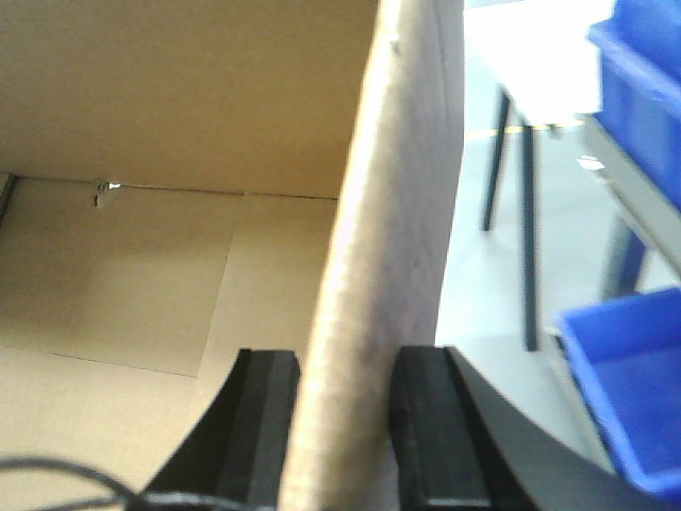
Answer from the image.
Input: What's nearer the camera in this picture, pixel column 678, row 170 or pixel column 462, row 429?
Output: pixel column 462, row 429
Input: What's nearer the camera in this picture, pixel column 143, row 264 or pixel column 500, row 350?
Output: pixel column 143, row 264
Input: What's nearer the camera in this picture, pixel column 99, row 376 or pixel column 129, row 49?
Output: pixel column 129, row 49
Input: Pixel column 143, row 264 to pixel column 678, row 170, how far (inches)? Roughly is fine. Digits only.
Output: 23
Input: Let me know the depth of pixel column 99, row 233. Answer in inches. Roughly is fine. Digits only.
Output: 15
